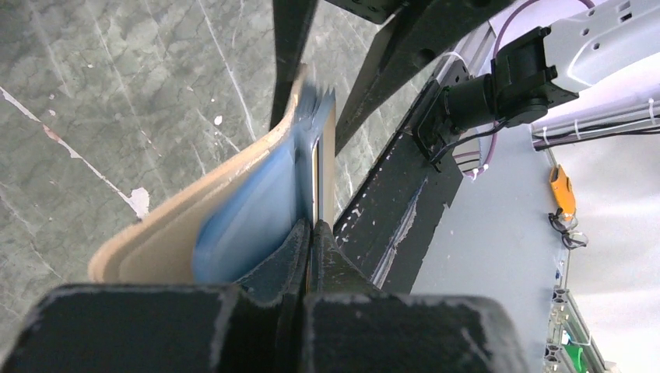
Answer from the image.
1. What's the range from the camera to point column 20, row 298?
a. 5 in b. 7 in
b
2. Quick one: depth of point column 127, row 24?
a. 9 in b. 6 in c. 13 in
a
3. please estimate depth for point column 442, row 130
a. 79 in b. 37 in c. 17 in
c
